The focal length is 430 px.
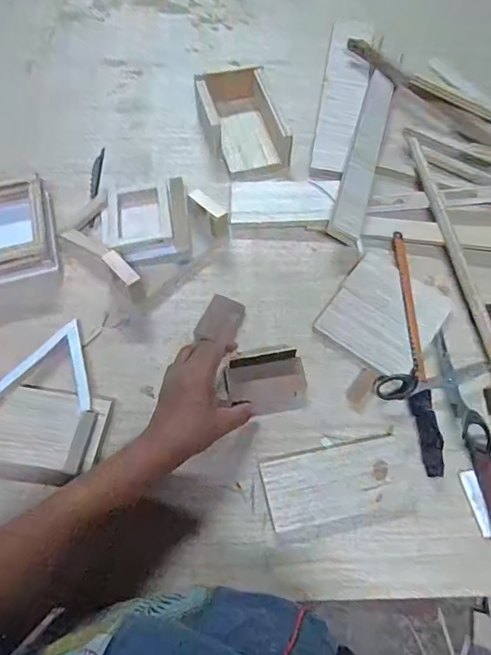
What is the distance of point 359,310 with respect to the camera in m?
0.540

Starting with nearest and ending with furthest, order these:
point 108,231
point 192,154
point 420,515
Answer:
point 420,515, point 108,231, point 192,154

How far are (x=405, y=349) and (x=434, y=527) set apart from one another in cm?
19.3

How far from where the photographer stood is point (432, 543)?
43.5 cm

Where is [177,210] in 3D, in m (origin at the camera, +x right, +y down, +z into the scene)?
(-0.091, -0.156, 0.573)

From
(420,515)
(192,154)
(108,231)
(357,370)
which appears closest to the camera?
(420,515)

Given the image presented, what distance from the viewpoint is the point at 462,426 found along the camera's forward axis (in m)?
0.470

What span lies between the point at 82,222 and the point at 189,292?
0.182m

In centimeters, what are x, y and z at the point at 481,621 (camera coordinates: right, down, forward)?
(58.5, 72.8, 106.2)

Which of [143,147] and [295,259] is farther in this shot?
[143,147]

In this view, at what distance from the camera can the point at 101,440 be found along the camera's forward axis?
1.514 ft

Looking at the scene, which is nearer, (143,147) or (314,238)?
(314,238)

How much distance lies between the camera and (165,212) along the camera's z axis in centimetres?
57.4

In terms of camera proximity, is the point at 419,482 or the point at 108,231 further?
the point at 108,231

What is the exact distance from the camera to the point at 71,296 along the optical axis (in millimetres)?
547

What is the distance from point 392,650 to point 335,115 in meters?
1.208

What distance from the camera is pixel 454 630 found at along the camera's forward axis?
106.9 centimetres

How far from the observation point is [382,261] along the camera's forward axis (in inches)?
22.30

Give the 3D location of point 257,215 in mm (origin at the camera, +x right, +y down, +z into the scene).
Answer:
(17, -156, 595)

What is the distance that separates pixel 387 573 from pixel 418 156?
53.8 cm

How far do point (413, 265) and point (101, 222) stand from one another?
1.400ft

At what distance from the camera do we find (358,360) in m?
0.517

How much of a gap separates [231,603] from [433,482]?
248mm
